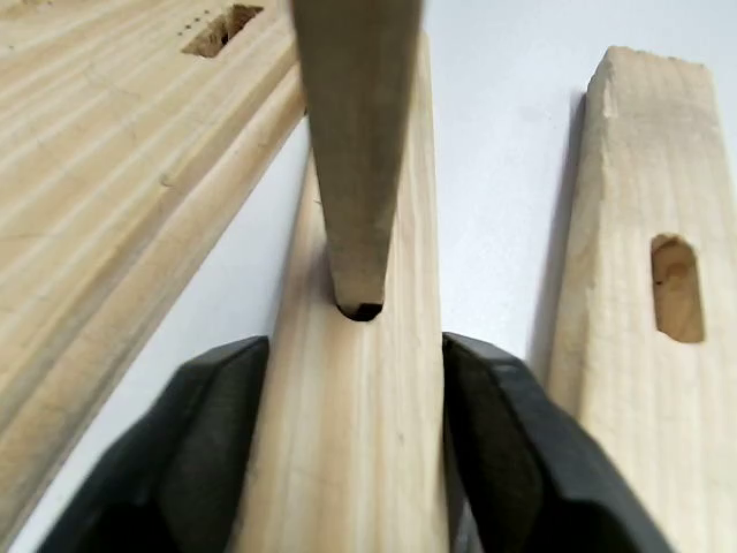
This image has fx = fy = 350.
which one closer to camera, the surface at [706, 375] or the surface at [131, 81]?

The surface at [706, 375]

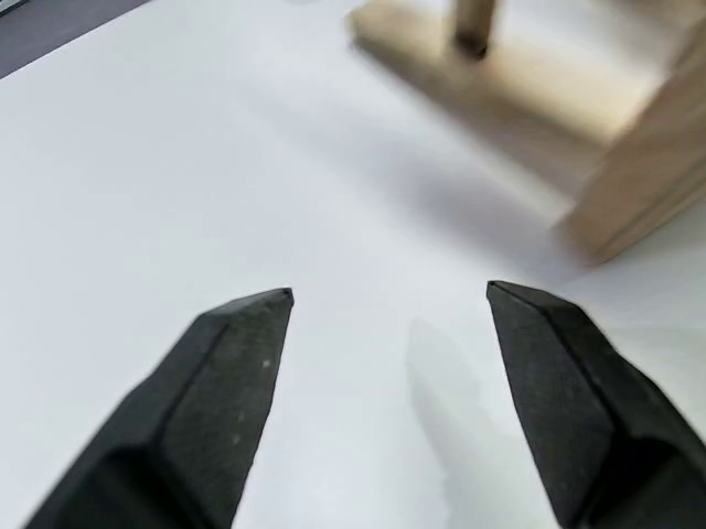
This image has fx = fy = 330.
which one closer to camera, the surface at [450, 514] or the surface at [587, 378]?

The surface at [587, 378]

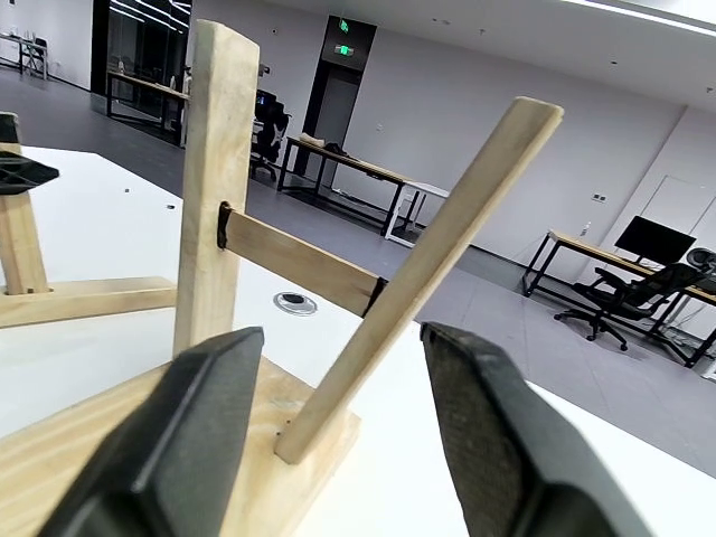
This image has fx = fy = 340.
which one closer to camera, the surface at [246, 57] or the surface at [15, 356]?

The surface at [246, 57]

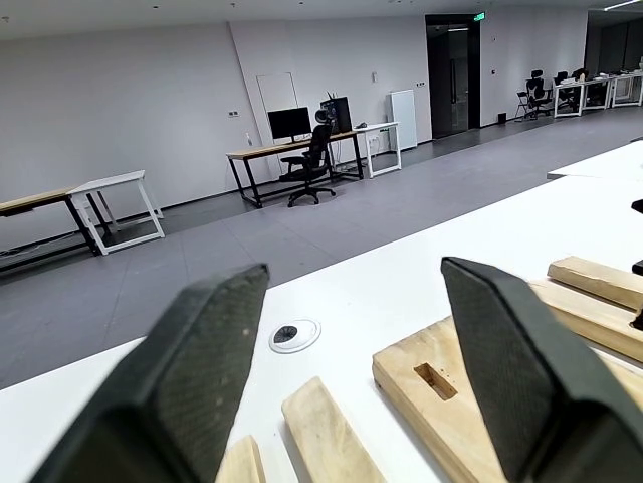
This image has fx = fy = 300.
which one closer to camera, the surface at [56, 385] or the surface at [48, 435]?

The surface at [48, 435]

